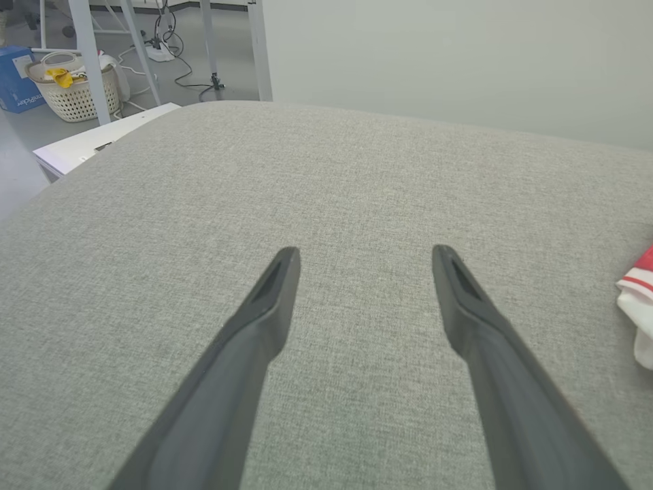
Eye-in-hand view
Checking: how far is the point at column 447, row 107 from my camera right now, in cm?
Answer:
55.7 cm.
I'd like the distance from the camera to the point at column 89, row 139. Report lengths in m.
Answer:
0.671 m.
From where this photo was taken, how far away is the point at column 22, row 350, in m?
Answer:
0.166 m.
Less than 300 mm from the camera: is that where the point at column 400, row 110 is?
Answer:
No.
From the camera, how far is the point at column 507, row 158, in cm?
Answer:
29.1 cm.
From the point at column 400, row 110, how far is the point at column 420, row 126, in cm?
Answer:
26.3 cm.
